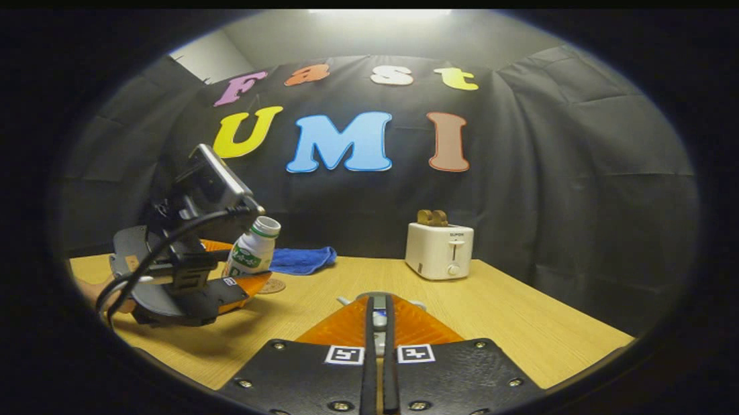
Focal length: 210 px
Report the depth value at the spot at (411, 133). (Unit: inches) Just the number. 26.9
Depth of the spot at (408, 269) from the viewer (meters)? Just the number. 0.577
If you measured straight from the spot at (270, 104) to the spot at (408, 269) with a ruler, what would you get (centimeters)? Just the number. 88.9
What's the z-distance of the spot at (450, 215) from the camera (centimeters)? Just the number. 68.5
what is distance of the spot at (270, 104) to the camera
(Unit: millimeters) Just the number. 653
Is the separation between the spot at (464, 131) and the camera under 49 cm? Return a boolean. false
